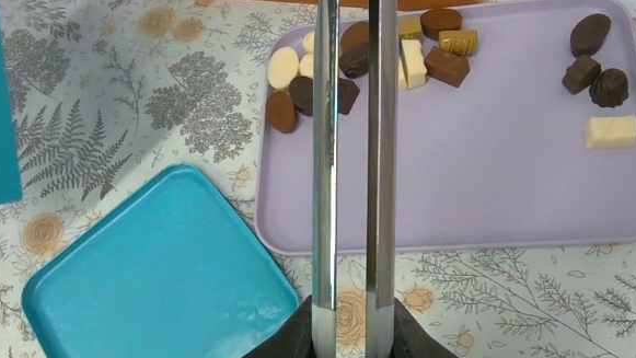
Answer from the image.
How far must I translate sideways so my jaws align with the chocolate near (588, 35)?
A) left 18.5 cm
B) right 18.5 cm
B) right 18.5 cm
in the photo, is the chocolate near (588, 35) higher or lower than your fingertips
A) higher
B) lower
A) higher
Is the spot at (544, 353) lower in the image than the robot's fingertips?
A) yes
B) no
A) yes
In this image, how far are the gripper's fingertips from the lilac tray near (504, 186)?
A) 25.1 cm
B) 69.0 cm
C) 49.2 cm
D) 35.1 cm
A) 25.1 cm
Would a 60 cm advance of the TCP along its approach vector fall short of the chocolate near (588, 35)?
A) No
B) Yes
A) No
